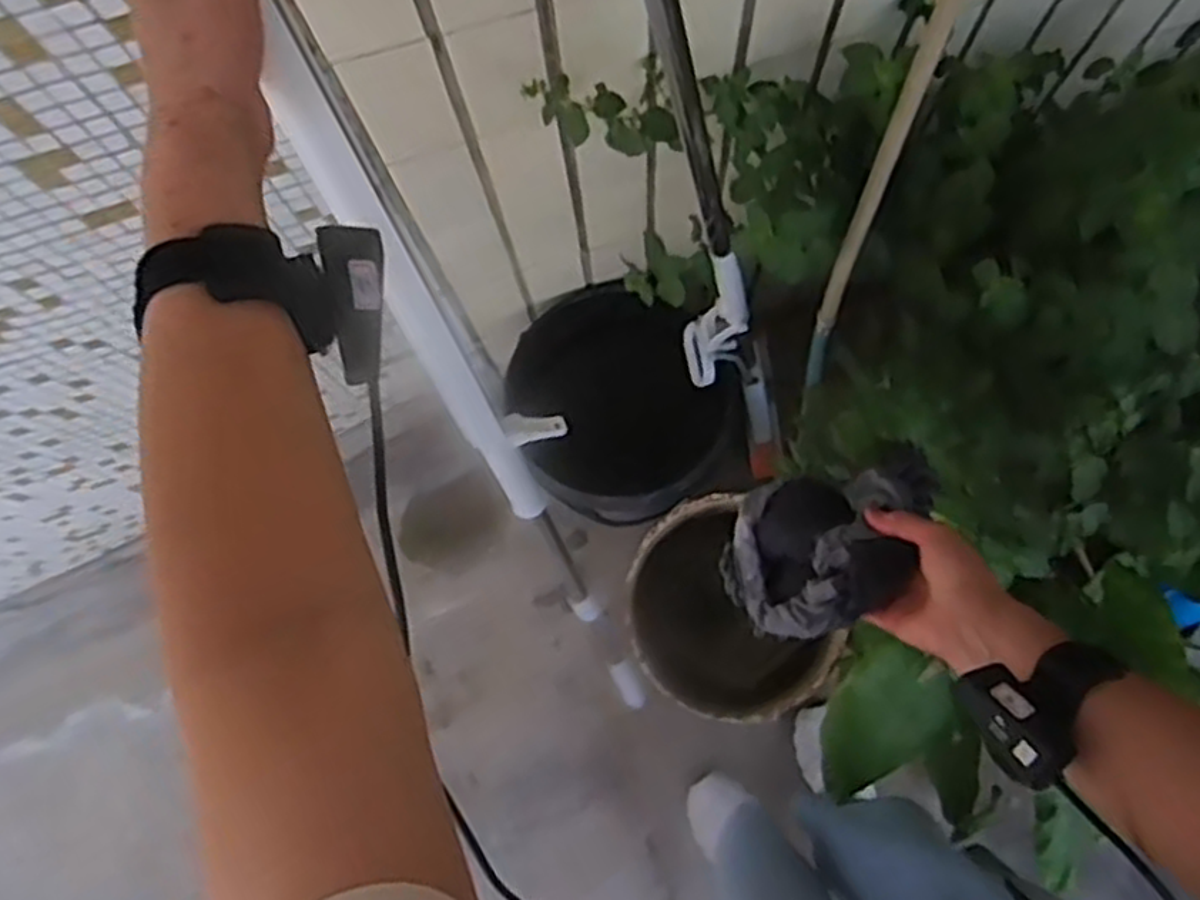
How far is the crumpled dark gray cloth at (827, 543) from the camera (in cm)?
74.2
